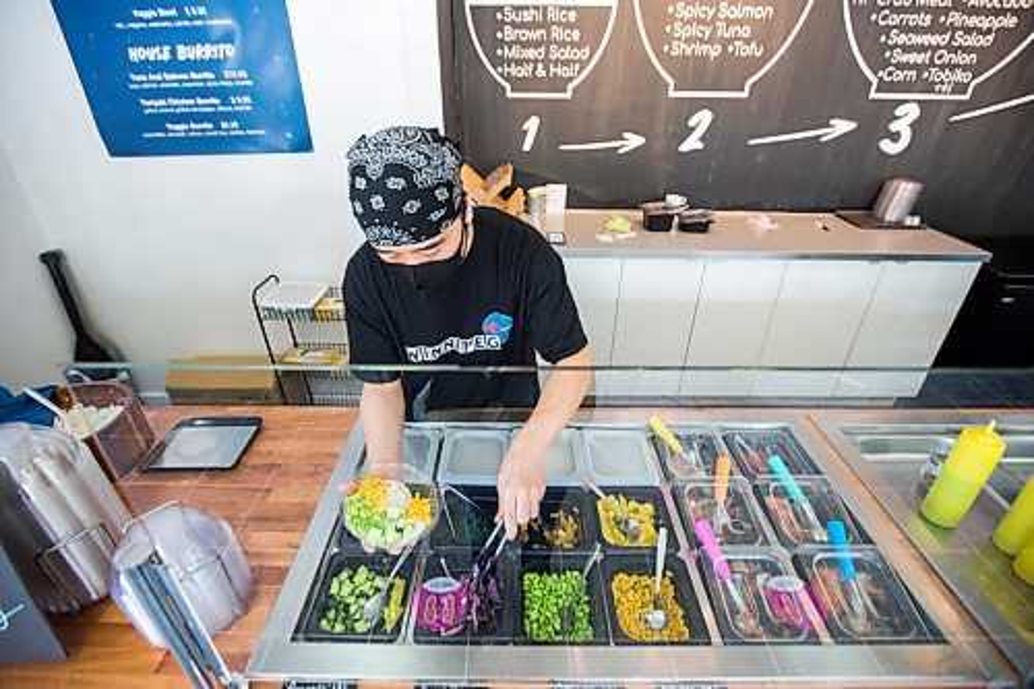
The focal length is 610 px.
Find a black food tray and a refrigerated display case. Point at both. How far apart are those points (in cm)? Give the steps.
Black food tray: pixel (323, 590), depth ≈ 101.8 cm
Refrigerated display case: pixel (718, 615), depth ≈ 98.5 cm
Gap across the image ≈ 64.4 cm
Depth gap = 101.8 - 98.5 = 3.3 cm
Distance = √(gap across the image² + depth gap²) = √(64.4² + 3.3²) = 64.5 cm
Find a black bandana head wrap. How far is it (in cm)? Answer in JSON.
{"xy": [404, 185], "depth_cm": 102.9}
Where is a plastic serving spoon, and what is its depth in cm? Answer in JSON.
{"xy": [726, 578], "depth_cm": 104.8}
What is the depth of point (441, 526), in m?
1.12
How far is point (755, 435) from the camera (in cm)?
129.6
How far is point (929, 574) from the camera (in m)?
1.04
